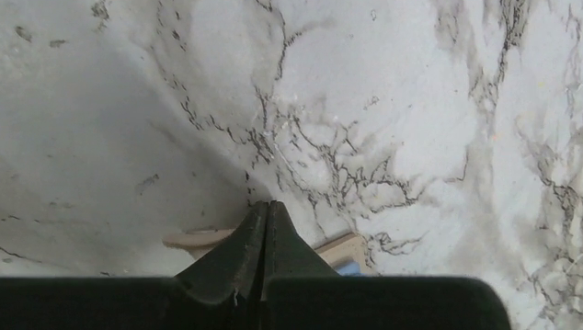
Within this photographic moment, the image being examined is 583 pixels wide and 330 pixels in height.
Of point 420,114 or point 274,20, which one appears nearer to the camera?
point 274,20

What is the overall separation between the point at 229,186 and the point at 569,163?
0.617 feet

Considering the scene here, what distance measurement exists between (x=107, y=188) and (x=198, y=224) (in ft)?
0.11

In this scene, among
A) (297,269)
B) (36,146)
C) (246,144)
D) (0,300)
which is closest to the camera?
(0,300)

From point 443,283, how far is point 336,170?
125 millimetres

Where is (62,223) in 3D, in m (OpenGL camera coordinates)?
(-0.073, -0.019, -0.126)

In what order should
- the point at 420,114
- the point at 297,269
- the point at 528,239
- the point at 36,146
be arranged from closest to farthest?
1. the point at 297,269
2. the point at 36,146
3. the point at 420,114
4. the point at 528,239

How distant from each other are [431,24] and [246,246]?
11.0 cm

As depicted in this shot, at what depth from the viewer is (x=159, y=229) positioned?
0.458 feet

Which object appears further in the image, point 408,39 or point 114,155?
point 408,39

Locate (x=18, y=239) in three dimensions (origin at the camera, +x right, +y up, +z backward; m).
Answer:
(-0.085, -0.023, -0.123)

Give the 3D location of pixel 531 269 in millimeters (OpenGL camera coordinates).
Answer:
(147, -64, -244)

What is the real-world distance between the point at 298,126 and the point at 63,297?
116 mm

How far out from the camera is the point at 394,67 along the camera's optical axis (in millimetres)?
150

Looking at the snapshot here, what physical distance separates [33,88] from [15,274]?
62 millimetres

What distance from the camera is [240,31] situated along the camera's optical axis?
4.87 inches

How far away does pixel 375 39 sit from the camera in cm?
14.2

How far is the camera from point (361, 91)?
0.487 feet

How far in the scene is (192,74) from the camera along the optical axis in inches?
4.86

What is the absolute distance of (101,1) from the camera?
0.350 ft

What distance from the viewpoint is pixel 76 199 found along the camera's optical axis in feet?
0.41

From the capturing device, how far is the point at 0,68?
0.10 meters

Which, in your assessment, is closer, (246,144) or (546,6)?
(246,144)
